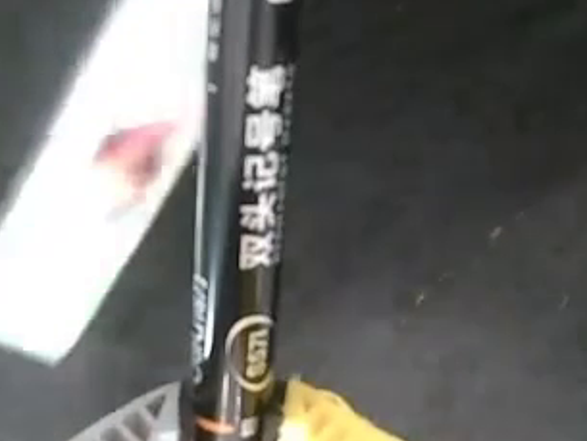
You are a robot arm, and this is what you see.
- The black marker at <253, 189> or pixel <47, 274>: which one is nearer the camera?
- The black marker at <253, 189> is in front.
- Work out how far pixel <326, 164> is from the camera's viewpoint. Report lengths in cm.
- Close to 14.9 centimetres.
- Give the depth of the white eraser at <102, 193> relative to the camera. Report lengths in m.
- Maybe 0.145 metres.
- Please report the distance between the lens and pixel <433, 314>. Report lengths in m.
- 0.164 metres, roughly.
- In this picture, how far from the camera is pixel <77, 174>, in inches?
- Roughly 5.6 inches from the viewpoint.
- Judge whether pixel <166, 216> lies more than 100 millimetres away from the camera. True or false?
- True
